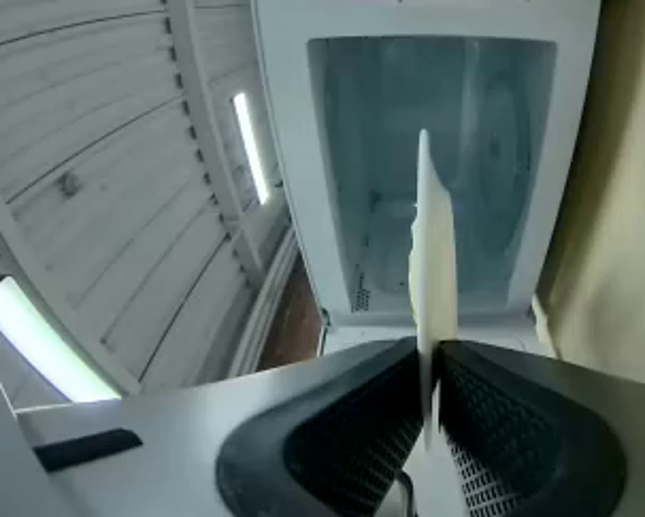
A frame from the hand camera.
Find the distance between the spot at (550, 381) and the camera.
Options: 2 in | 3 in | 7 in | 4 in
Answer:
3 in
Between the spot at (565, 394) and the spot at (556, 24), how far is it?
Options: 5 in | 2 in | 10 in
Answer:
10 in
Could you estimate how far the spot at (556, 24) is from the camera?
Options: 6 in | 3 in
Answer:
6 in
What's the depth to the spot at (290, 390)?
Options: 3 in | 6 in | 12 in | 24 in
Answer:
3 in
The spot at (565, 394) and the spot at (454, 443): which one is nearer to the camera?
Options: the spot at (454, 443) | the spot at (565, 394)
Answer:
the spot at (565, 394)
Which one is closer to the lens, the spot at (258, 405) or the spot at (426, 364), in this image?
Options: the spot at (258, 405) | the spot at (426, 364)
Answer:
the spot at (258, 405)
